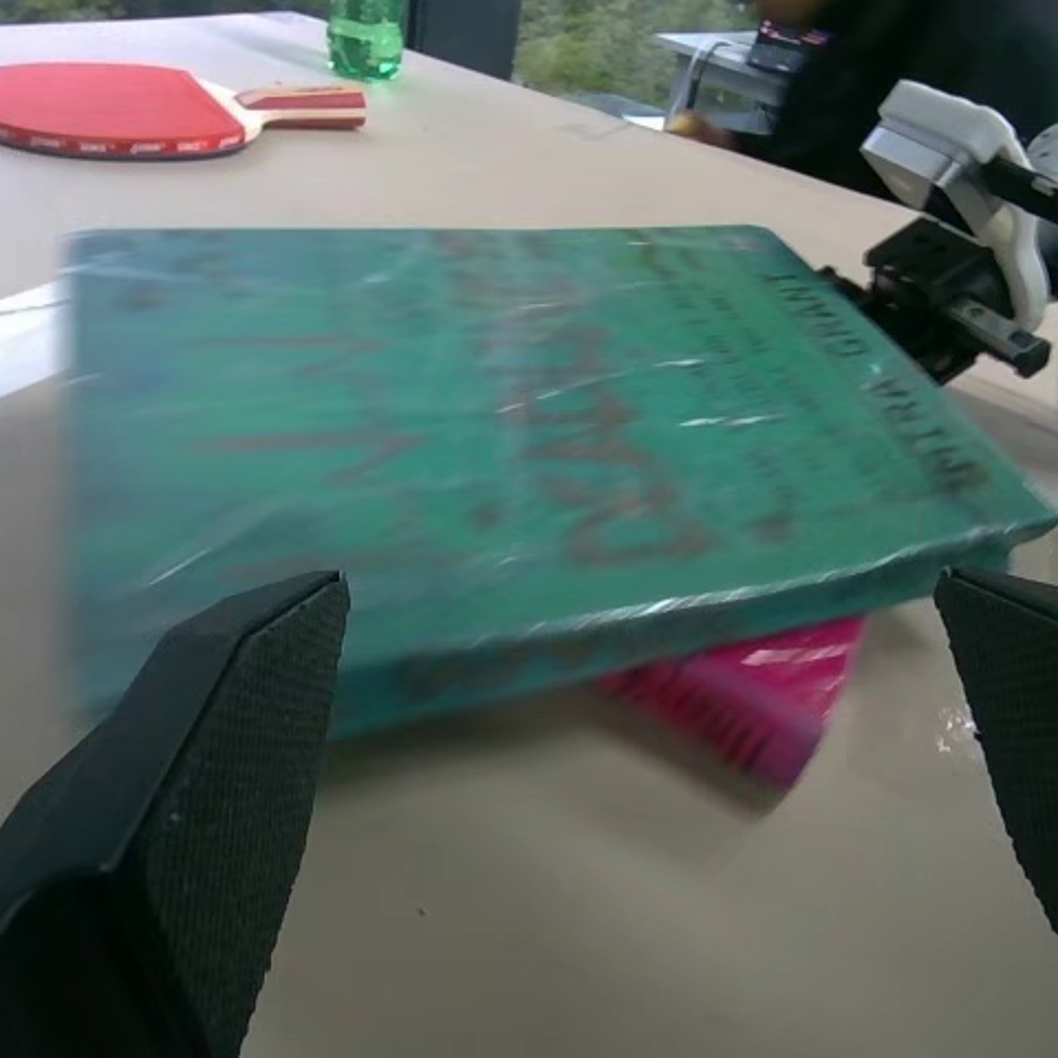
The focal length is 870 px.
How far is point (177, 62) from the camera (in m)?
0.636
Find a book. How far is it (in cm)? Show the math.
Position in the image: (521, 444)
Opposite edges: (68, 485), (1023, 479)
Apparent size = sqrt((1023 - 68)**2 + (485 - 479)**2) = 955 px
Real size ~ 24.0 cm
Depth = focal length * real size / apparent size = 870 * 24.0 / 955 = 21.9 cm
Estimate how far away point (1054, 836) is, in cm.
7.9
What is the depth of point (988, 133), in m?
0.285
